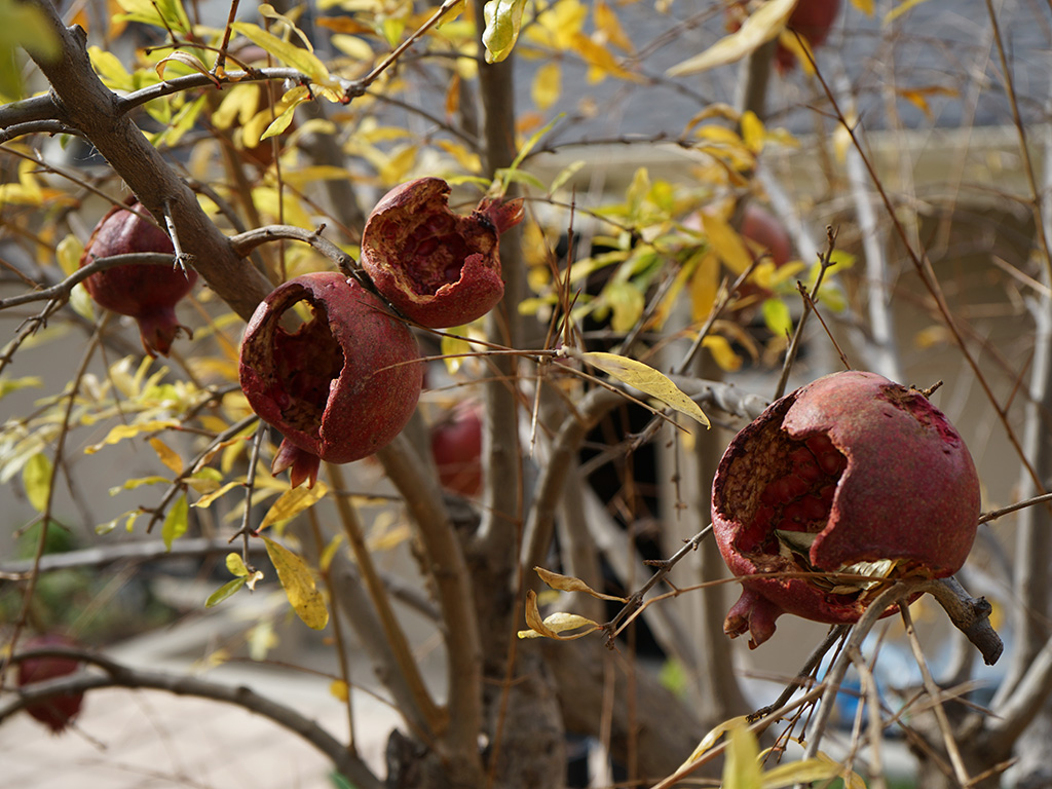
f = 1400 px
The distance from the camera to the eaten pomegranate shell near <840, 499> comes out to 17 inches.
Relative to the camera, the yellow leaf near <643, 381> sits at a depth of 18 inches.
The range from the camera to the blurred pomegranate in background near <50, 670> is 36 inches.
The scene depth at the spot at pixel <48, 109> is 18 inches.
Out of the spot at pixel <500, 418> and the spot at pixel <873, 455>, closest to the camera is the spot at pixel <873, 455>.
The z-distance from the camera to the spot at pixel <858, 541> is 17 inches.
